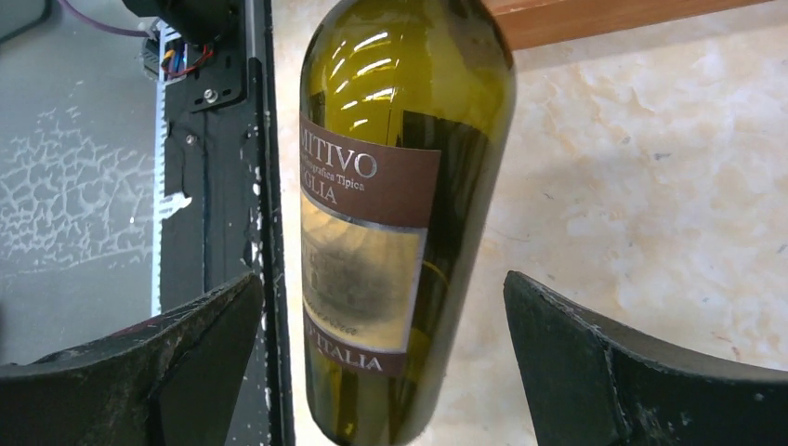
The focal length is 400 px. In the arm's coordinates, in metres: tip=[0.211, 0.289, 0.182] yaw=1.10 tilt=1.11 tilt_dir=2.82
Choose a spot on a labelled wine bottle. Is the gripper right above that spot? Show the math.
Labelled wine bottle: at (391, 204)
Spot straight below the gripper: (383, 281)
Error right in the image ≈ 0.011 m
Error up in the image ≈ 0.019 m
Image right, in the arm's axes = (cos(yaw), sin(yaw)) = (cos(1.10), sin(1.10)) = (0.454, 0.891)
Image up, in the arm's axes = (-sin(yaw), cos(yaw)) = (-0.891, 0.454)
Move = error right × image right + error up × image up = 0.011 × (0.454, 0.891) + 0.019 × (-0.891, 0.454) = (-0.012, 0.018) m
Goal = tip + move = (0.211, 0.289) + (-0.012, 0.018) = (0.199, 0.307) m
Distance to move = √((-0.012)² + 0.018²) = 0.022 m
Lined up (within 0.02 m)? 0.022 ≥ 0.02, so no
